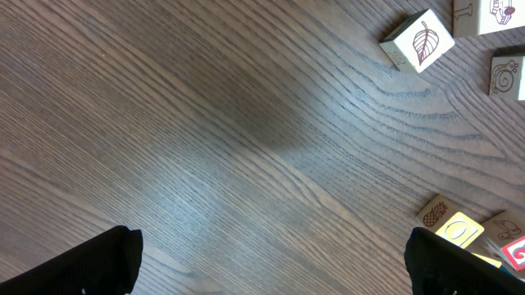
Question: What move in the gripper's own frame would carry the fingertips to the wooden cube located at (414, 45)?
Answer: 10.2 cm to the right / 5.6 cm up / 12.0 cm forward.

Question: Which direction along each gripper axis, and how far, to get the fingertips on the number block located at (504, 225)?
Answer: 21.2 cm to the right / 9.1 cm down / 10.8 cm forward.

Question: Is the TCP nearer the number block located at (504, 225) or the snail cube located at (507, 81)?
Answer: The snail cube.

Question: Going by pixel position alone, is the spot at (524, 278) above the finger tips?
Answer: No.

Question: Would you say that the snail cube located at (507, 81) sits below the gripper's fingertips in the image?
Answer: No.

